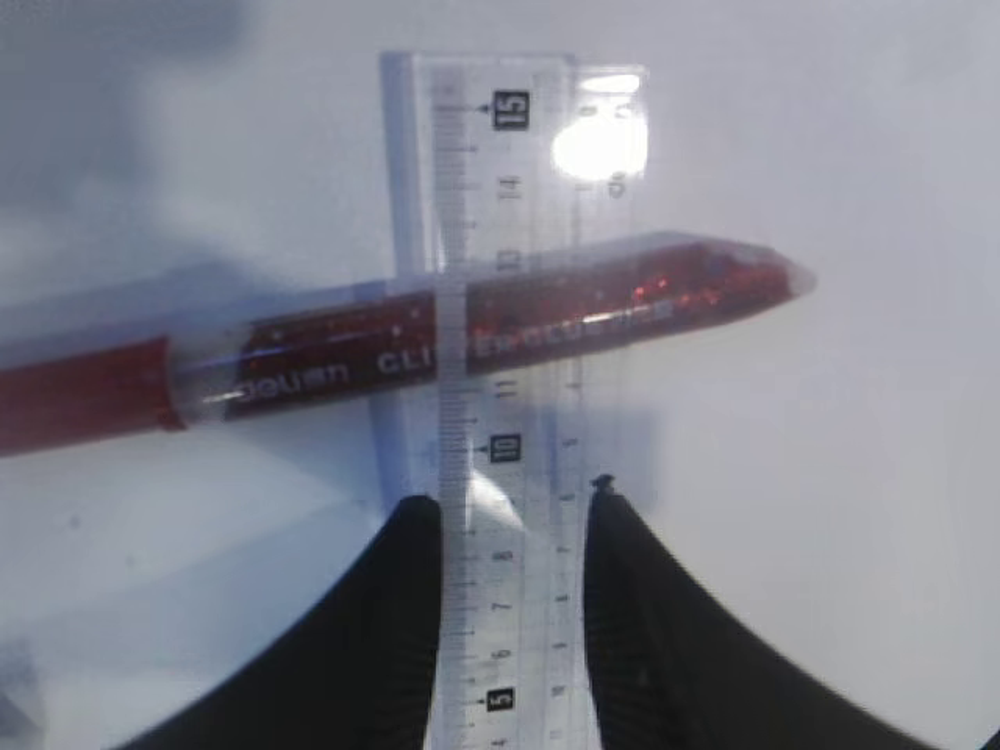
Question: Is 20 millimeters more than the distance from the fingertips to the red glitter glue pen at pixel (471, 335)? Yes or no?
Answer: No

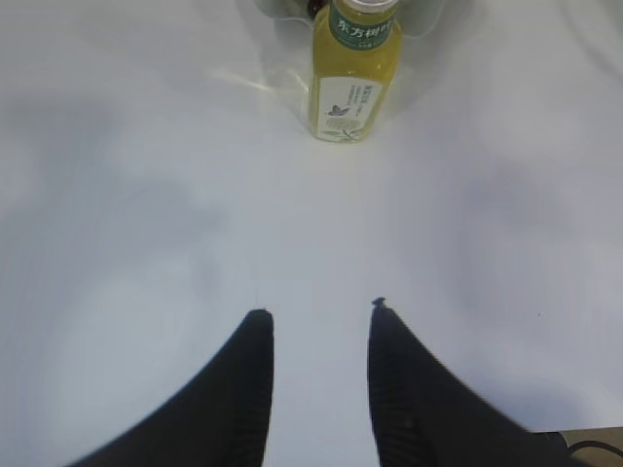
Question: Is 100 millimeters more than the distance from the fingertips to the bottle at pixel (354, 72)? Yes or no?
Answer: No

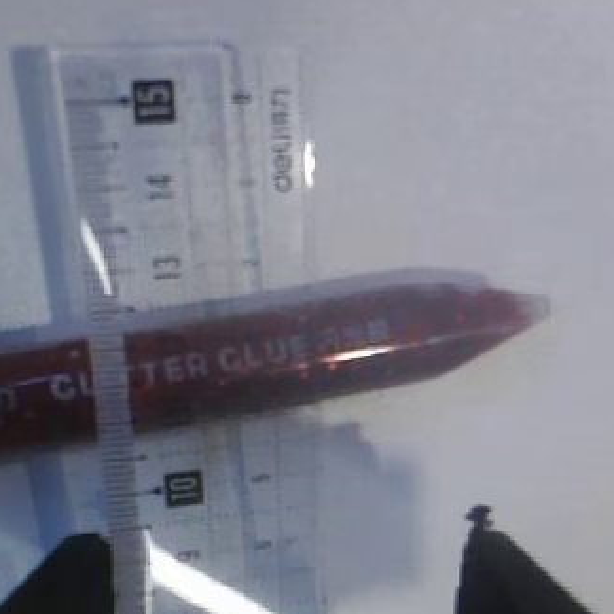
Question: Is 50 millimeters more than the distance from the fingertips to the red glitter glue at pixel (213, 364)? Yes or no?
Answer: Yes

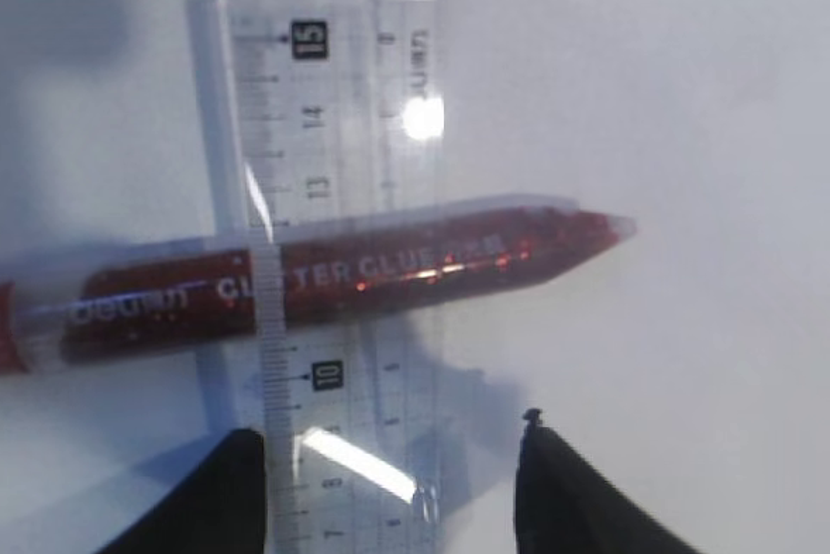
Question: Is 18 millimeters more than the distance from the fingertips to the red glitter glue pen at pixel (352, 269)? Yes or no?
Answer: No

